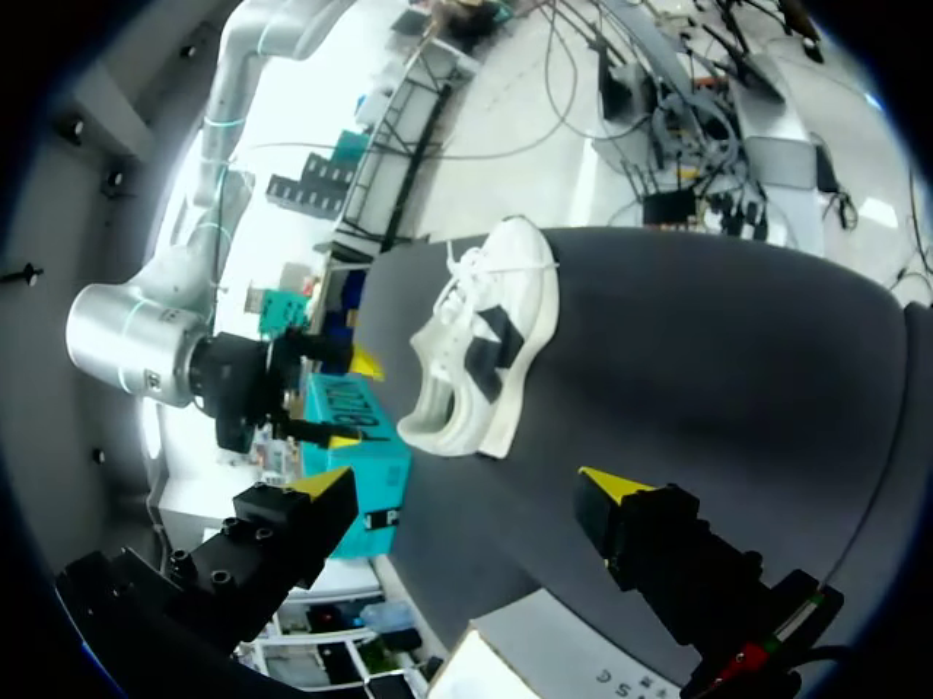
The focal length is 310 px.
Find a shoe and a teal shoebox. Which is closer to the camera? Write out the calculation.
Shoe: pixel (493, 316), depth ≈ 31.6 cm
Teal shoebox: pixel (336, 399), depth ≈ 66.9 cm
Depths: 31.6 < 66.9
Closer to the camera: shoe
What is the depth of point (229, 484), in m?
2.65
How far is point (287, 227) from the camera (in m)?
2.47
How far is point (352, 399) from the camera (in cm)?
69.6
